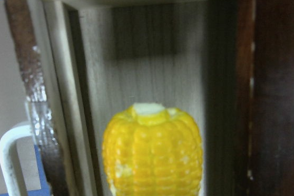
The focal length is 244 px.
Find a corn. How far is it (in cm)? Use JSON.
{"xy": [152, 168], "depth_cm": 10.2}
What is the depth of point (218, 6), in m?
0.158
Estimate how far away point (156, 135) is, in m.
0.103
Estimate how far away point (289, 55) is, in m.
0.105
